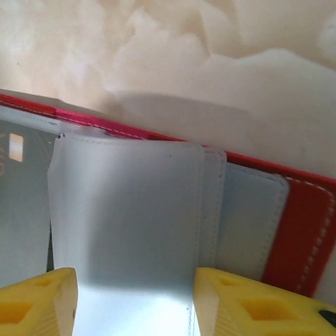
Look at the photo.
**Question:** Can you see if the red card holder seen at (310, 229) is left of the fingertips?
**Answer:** No.

